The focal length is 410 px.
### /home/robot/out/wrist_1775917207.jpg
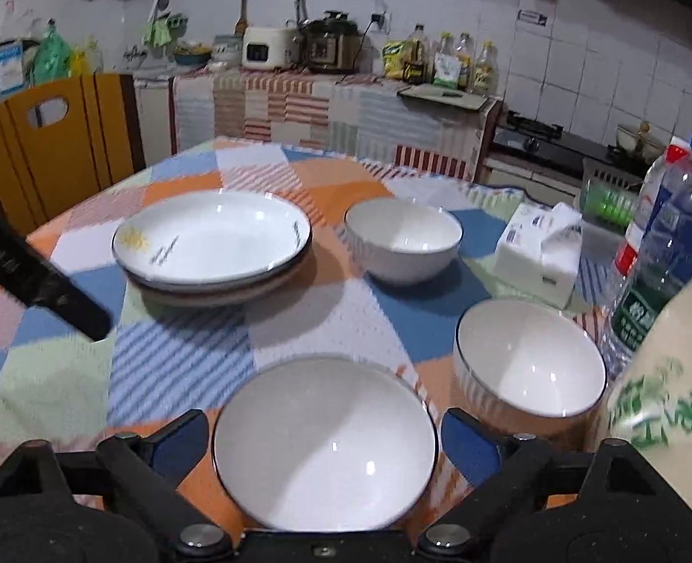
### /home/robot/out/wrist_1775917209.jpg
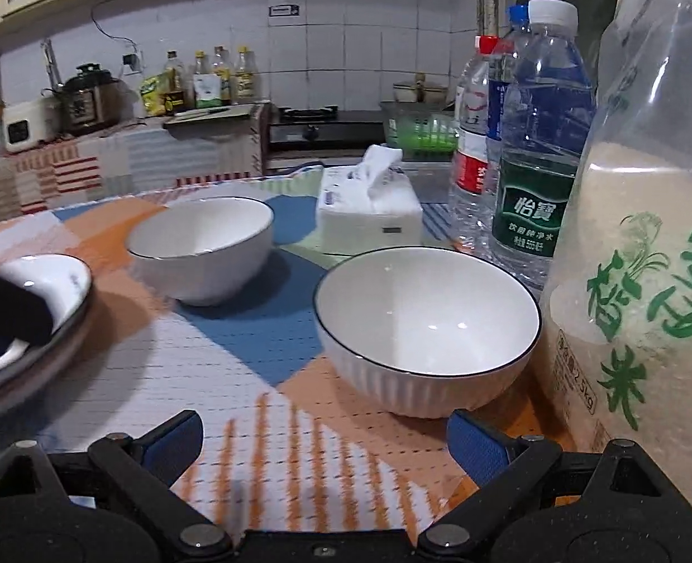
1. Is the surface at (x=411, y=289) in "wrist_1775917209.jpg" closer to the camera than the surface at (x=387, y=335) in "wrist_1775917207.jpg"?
yes
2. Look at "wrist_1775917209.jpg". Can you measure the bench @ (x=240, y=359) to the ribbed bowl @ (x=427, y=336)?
12.1 cm
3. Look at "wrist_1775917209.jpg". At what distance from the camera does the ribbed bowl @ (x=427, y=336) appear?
25.3 cm
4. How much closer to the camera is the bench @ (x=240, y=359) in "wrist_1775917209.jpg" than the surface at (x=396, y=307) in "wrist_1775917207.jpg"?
13.7 cm
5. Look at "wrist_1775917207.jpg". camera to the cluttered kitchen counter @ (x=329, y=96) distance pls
142.6 cm
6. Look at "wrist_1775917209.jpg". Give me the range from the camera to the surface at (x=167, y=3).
131.1 cm
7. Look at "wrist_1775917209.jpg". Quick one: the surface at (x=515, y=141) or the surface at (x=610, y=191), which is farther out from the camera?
the surface at (x=515, y=141)
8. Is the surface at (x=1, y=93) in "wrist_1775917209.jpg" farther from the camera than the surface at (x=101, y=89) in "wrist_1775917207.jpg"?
yes
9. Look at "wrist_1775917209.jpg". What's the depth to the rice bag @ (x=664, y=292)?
10.9 cm
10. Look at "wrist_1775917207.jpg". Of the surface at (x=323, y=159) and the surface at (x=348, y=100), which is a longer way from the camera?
the surface at (x=348, y=100)
